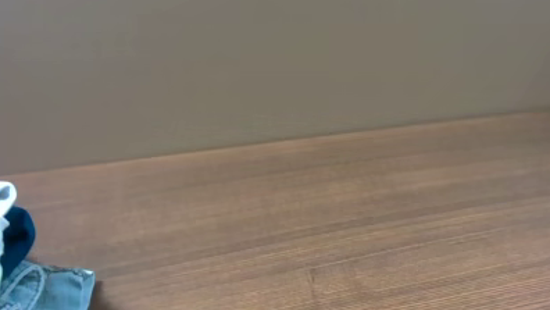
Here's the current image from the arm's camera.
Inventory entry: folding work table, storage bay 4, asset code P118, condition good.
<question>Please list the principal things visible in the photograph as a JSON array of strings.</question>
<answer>["brown wood-grain surface", "plain greyish-beige upright surface", "light blue denim fabric", "dark blue item", "white item"]</answer>
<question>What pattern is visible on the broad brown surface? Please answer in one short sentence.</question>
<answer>The brown surface shows a streaked wood-grain pattern.</answer>
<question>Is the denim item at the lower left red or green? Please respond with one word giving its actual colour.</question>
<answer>Blue</answer>
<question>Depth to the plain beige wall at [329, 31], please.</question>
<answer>22.8 inches.</answer>
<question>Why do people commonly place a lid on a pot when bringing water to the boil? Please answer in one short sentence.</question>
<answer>A lid traps heat, so the water boils sooner.</answer>
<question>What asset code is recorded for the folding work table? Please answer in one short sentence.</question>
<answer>The recorded asset code is P118.</answer>
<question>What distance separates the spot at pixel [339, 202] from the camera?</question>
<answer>18.8 inches.</answer>
